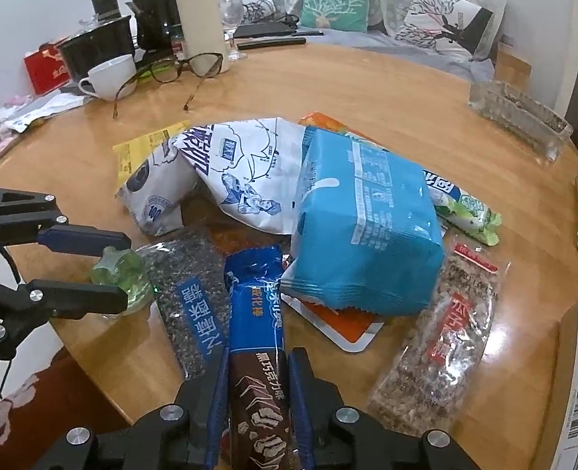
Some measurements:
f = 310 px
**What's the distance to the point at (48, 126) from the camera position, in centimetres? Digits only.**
39.5

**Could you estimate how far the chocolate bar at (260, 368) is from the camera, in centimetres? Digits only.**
10.0

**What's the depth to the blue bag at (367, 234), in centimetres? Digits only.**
11.5

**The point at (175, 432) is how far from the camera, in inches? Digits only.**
2.4

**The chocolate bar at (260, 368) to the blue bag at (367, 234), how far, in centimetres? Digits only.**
6.3

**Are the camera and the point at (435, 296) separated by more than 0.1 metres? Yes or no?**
yes

